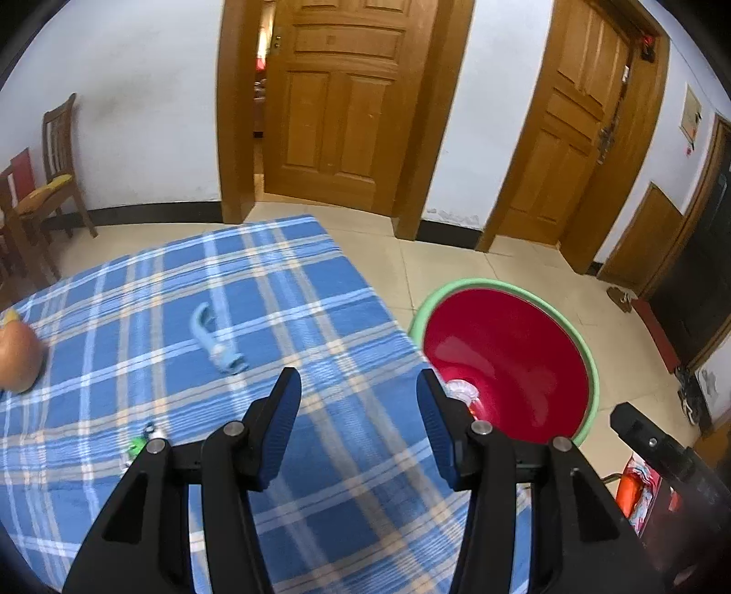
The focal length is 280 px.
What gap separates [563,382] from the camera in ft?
0.957

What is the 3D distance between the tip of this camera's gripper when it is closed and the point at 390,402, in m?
0.079

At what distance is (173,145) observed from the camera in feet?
3.072

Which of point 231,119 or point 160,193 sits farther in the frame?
point 160,193

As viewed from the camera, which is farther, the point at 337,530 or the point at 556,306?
the point at 556,306

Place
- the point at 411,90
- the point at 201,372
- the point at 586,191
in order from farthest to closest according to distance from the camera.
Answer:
the point at 586,191
the point at 411,90
the point at 201,372

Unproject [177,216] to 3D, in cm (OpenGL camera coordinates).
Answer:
(-97.9, 45.5, -121.0)

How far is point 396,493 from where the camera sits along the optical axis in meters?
0.148

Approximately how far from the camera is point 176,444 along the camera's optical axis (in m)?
0.142

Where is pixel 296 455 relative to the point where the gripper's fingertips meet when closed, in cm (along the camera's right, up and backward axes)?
(-4.2, -6.3, -2.8)

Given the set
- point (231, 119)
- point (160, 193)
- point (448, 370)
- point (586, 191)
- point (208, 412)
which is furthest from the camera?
point (586, 191)

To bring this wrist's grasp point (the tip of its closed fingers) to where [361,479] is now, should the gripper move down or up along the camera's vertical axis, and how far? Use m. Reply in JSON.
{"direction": "down", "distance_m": 0.078}

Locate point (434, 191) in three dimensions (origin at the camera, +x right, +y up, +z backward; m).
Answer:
(0.333, 0.508, -1.191)

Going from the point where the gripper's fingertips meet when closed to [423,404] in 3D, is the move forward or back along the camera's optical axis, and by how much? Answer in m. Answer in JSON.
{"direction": "back", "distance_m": 0.026}

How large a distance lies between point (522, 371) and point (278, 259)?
387mm

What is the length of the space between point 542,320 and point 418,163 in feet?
3.236

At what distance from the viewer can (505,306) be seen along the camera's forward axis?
348 millimetres

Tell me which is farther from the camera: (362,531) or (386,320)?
(386,320)

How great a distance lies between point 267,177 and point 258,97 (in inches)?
19.47

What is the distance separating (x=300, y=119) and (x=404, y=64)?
594 millimetres

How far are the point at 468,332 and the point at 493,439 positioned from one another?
1.138 feet

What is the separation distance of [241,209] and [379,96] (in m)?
0.868

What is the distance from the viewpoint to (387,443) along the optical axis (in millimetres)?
173

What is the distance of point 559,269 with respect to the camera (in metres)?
1.505

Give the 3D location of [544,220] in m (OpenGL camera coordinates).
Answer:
(1.241, 0.557, -1.560)

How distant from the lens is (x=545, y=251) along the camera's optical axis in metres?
1.630

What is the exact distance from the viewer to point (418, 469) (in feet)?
0.531
